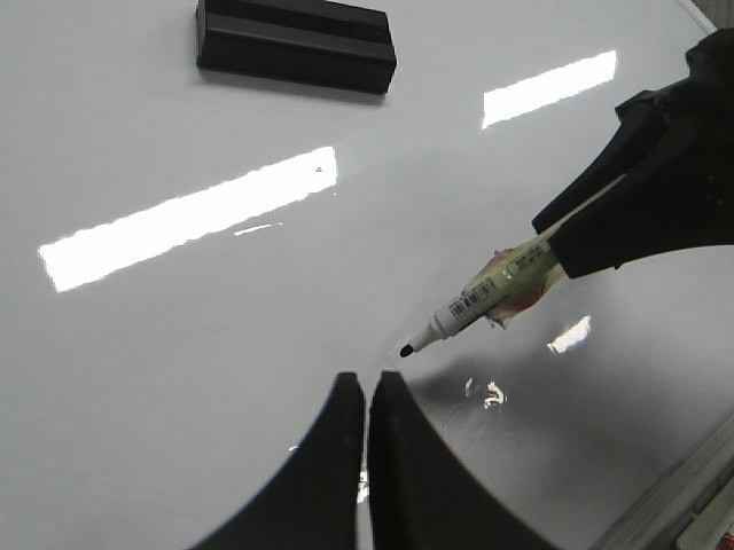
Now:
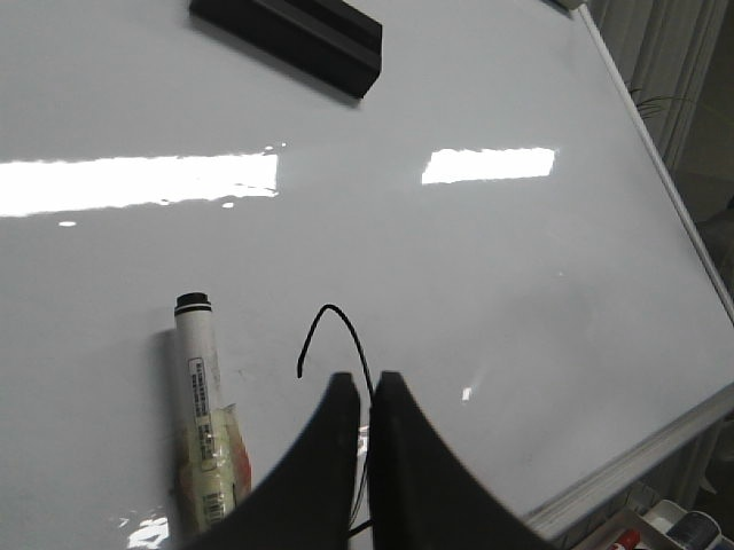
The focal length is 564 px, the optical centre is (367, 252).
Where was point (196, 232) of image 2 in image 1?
[261, 280]
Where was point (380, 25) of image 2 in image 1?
[382, 13]
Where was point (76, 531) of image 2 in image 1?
out of view
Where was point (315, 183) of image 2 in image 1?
[362, 195]
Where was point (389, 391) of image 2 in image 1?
on the gripper
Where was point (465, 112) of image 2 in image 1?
[496, 68]
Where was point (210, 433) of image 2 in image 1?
hidden
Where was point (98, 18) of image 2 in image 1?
[117, 106]
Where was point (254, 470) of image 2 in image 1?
hidden
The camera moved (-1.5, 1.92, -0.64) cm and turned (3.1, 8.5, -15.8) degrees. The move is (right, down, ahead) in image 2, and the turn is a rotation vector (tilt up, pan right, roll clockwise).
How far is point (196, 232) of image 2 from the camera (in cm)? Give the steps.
Same point in image 1: (261, 280)
Lens distortion: small
With the camera's turn undone = (261, 280) rotated by (-3.1, -8.5, 15.8) degrees = (164, 269)
Parallax in y = 269 − 232 = 37 px
Pixels from centre = 269 − 252 = 17 px
Depth = (focal length × move down − pixels from centre × move ahead) / parallax = (564 × 1.92 − 17 × (-0.64)) / 37 = (1082.88 − (-10.88)) / 37 = 1093.76 / 37 = 29.6 cm
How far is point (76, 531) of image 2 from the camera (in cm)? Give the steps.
Same point in image 1: out of view, so can't triangulate
Depth by eye ≈ 21.4 cm
